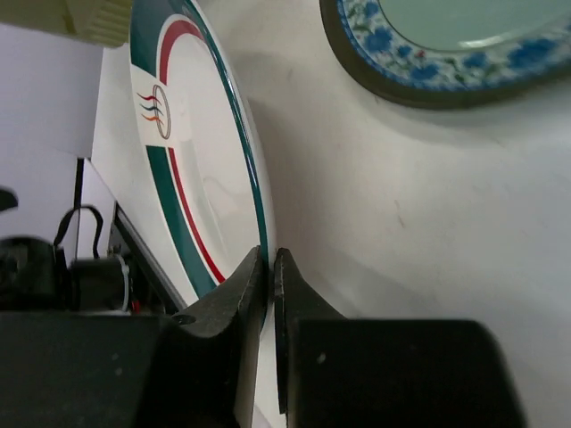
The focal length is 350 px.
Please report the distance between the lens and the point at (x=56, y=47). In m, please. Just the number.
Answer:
0.517
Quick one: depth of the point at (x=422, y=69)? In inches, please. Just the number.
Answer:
5.3
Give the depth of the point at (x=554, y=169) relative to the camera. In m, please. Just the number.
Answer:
0.109
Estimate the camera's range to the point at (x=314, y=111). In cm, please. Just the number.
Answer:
19.0
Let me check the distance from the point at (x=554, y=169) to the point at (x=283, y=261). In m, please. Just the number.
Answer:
0.093
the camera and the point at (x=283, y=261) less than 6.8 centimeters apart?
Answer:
nope
